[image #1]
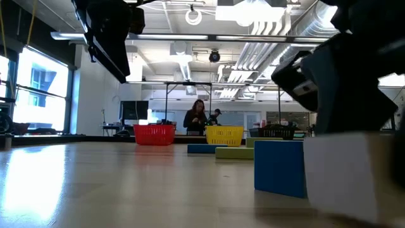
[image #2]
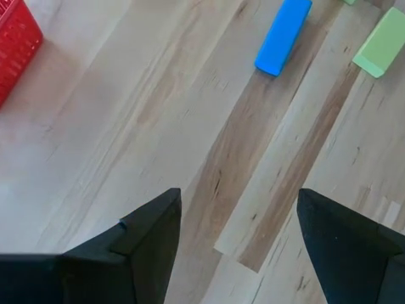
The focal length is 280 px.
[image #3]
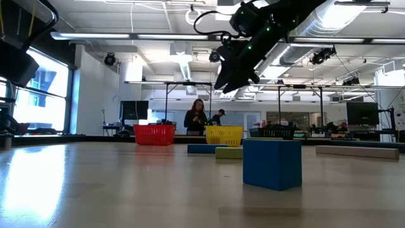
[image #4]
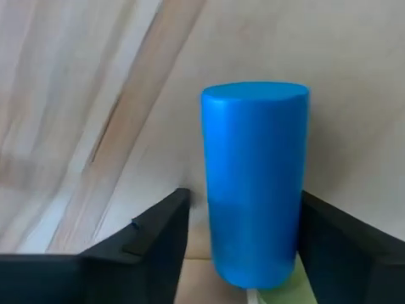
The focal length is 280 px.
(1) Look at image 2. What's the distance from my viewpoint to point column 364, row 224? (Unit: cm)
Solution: approximately 7.4 cm
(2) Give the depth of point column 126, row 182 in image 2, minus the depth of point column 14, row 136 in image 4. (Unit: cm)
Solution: 13.9 cm
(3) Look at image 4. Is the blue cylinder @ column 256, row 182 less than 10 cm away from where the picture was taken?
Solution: yes
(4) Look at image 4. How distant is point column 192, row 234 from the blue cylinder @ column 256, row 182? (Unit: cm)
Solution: approximately 5.7 cm
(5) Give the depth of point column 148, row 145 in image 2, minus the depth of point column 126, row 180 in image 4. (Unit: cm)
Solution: 13.8 cm
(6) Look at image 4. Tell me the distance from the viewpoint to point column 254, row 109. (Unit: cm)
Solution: approximately 6.8 cm
